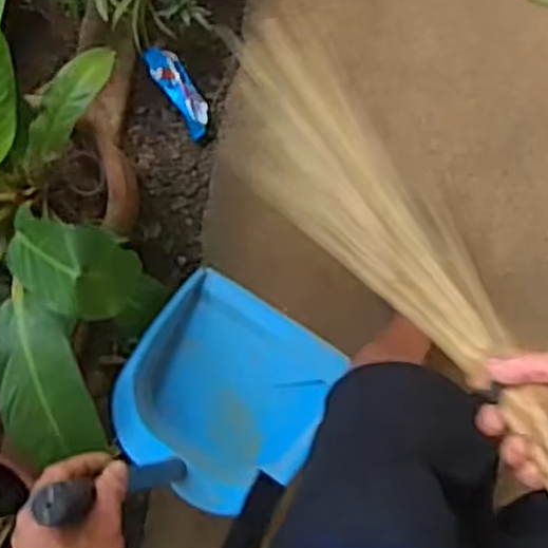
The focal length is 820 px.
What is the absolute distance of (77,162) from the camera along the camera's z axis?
47.05 inches

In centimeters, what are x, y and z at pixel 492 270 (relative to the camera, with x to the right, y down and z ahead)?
(34.6, -0.5, 129.0)

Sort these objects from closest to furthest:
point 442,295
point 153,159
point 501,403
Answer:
1. point 501,403
2. point 442,295
3. point 153,159

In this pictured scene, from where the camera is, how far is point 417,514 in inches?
25.89

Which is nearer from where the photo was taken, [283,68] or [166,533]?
[283,68]

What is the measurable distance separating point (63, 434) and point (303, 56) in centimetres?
54.3

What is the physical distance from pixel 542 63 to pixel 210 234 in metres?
0.60

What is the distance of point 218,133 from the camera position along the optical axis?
1365mm

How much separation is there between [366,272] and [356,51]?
2.120 feet

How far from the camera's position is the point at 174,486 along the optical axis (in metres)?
1.03

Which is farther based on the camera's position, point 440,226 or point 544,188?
point 544,188

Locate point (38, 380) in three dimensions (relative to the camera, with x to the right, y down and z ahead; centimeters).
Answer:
(-28.5, 12.9, 100.0)

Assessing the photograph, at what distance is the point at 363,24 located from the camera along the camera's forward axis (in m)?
1.30

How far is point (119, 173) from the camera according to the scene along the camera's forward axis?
118.2cm

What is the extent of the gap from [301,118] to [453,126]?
1.589 ft

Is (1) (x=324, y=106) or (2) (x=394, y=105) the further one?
(2) (x=394, y=105)

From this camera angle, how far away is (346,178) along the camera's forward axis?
31.70 inches

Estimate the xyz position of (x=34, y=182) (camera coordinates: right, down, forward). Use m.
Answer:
(-0.342, -0.131, 1.162)

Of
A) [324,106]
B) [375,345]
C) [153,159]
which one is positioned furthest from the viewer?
[153,159]

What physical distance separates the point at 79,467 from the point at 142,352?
44.3cm

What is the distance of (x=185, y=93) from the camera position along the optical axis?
1354 millimetres

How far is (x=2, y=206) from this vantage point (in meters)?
1.13

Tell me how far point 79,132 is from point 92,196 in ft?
0.32
